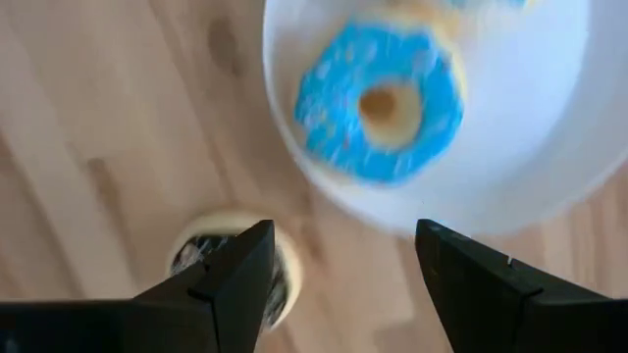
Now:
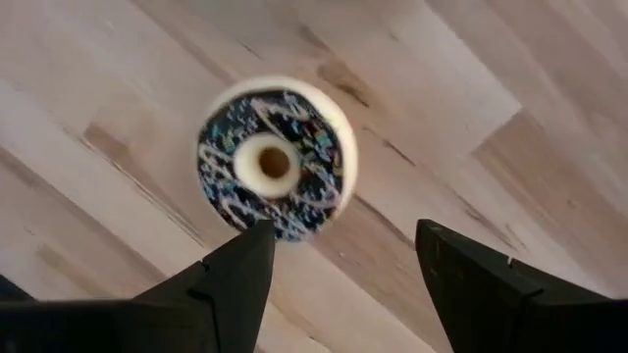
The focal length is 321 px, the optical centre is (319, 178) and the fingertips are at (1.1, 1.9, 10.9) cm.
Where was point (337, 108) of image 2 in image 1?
[300, 263]
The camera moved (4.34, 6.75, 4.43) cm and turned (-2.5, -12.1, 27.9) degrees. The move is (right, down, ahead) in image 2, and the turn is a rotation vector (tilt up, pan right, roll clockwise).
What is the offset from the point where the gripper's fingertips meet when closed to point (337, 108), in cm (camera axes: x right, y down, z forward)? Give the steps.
In image 1: (300, 263)
Lens distortion: small
Without the rotation = (300, 263) rotated by (2.5, 12.1, -27.9) degrees = (405, 233)
Parallax in y = 233 - 108 = 125 px
Pixels from centre = 233 - 178 = 55 px
Depth = (focal length * move down - pixels from centre * move ahead) / parallax = (321 * 6.75 - 55 * 4.43) / 125 = (2166.75 - 243.65) / 125 = 1923.1 / 125 = 15.4 cm
Right of the camera = (x - centre x) * depth / focal length = (337 - 319) * 15.4 / 321 = 0.9 cm
Down from the camera = (y - centre y) * depth / focal length = (108 - 178) * 15.4 / 321 = -3.4 cm
Offset = (right, down, depth) - fingertips = (0.9, -3.4, 15.4) - (1.1, 1.9, 10.9) = (-0.2, -5.3, 4.5) cm
Between the fingers? no
